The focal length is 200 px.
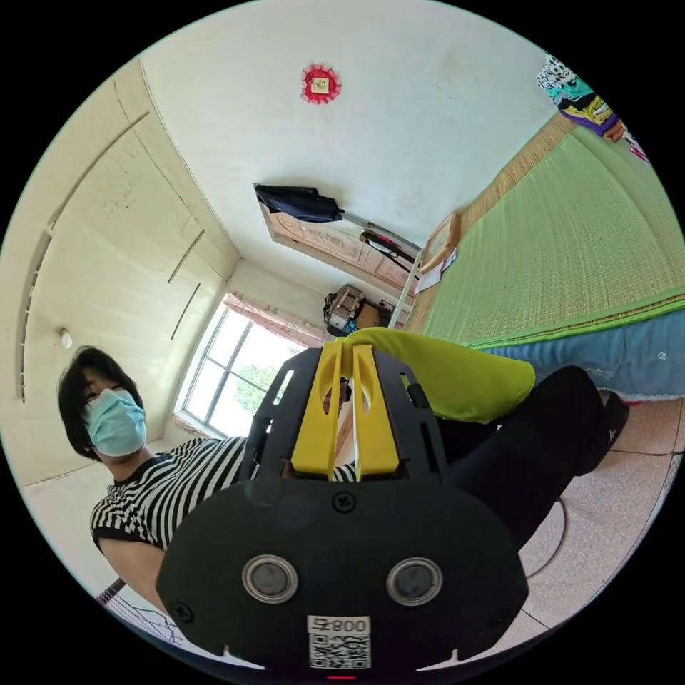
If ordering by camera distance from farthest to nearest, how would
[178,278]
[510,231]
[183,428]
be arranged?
[183,428] > [178,278] > [510,231]

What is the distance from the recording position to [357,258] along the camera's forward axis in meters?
2.45

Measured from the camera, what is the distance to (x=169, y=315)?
8.199 ft

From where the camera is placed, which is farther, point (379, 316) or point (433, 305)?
point (379, 316)

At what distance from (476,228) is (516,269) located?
583 mm

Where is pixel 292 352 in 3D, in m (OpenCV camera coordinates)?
(-1.043, 0.088, 3.764)

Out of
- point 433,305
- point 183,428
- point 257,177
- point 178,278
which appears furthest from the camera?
point 183,428

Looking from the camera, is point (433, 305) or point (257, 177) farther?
point (257, 177)

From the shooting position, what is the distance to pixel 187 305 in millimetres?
2815

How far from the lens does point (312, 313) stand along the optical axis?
377.5 centimetres

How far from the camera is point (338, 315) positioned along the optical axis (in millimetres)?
2991

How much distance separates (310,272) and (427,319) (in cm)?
262.1

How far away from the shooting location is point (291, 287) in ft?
12.33

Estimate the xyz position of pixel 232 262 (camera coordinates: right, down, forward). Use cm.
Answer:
(-228.0, -169.7, 342.4)

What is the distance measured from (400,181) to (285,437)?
1.70m

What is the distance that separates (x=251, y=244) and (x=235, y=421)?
3461 millimetres

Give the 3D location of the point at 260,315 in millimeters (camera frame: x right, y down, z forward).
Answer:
(-1643, -620, 3617)

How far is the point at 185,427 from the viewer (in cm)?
309.8

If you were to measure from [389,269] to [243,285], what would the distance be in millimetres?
2939

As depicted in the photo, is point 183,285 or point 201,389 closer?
point 183,285

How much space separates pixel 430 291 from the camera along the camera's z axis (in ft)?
4.09

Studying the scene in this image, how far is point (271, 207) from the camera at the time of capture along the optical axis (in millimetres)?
1728

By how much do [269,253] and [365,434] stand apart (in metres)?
3.70
